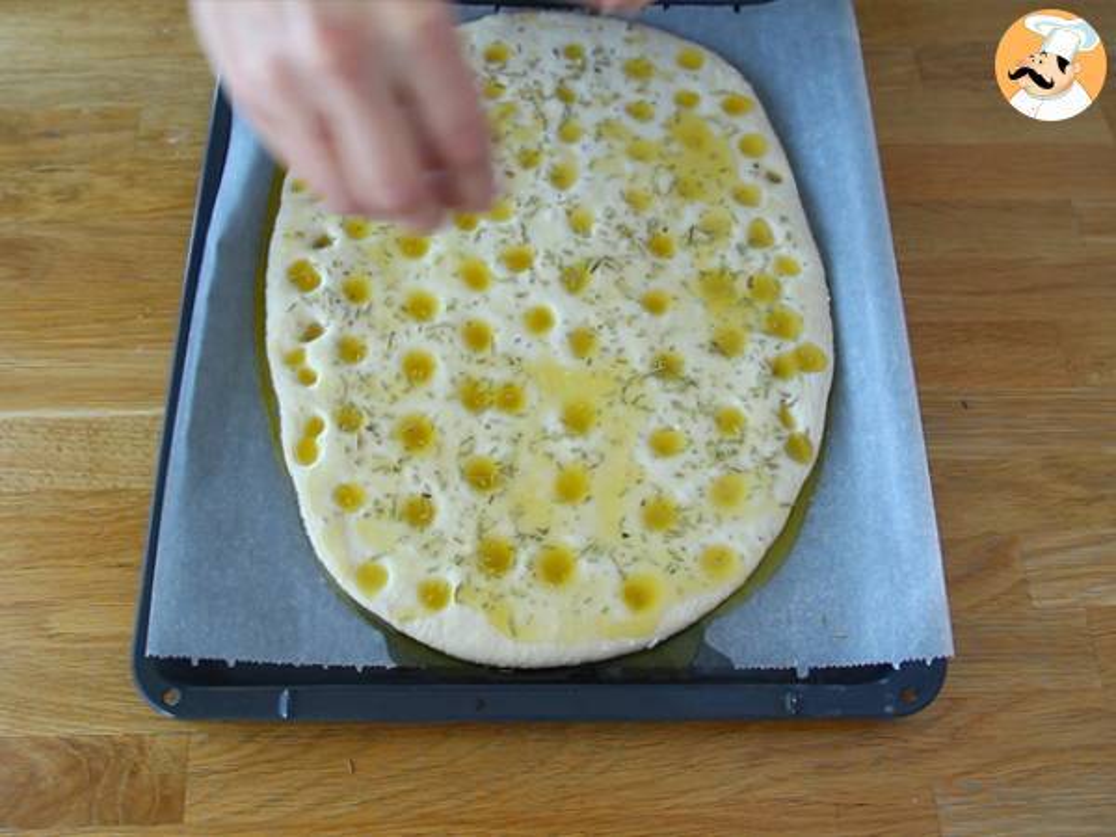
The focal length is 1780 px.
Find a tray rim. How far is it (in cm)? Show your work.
Location: (467, 692)
Endpoints: (155, 491), (908, 715)
Apparent size = √((908 − 155)² + (715 − 491)²) = 786 px
Actual size ≈ 37.0 cm
Depth = focal length × actual size / apparent size = 1780 × 37.0 / 786 = 83.8 cm
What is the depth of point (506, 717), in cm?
83.4
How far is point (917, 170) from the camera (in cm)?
100.7
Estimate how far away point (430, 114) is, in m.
0.631
